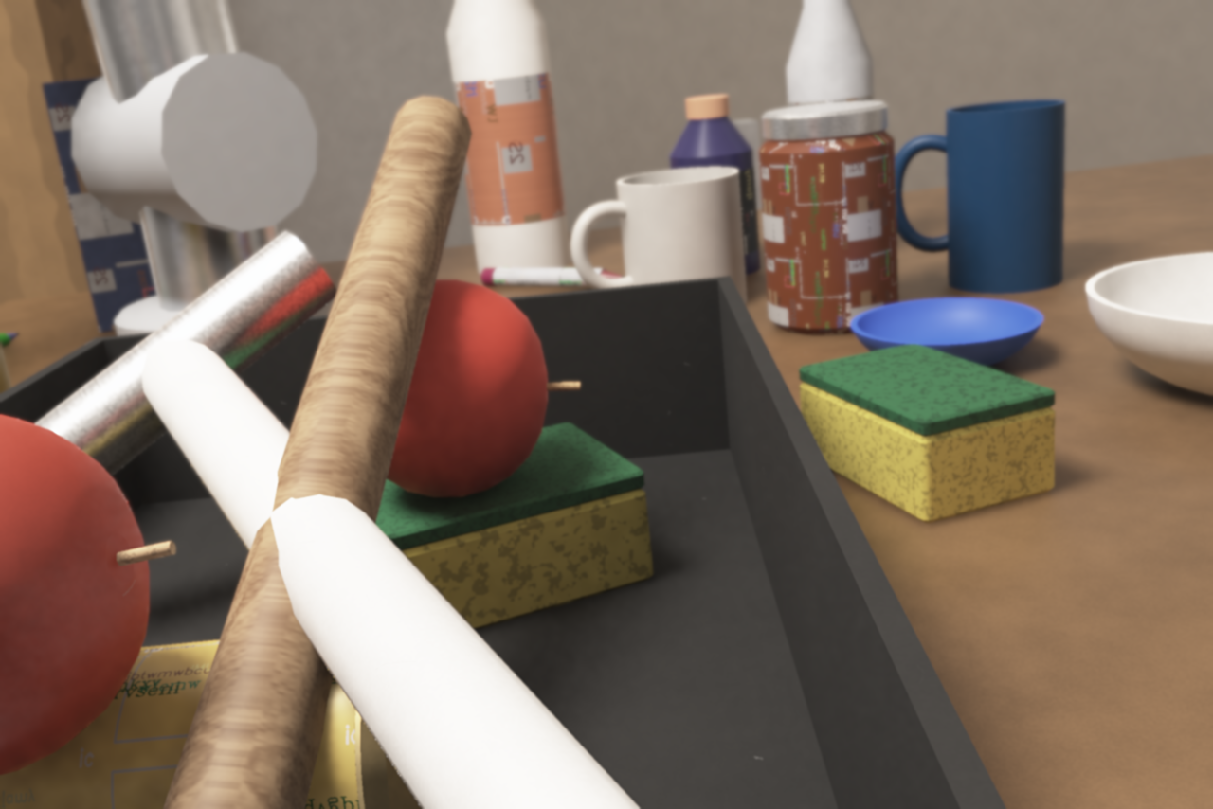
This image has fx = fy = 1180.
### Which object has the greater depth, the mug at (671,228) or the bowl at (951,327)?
the mug

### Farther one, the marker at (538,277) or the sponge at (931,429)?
the marker

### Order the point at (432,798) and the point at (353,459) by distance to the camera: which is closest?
the point at (432,798)

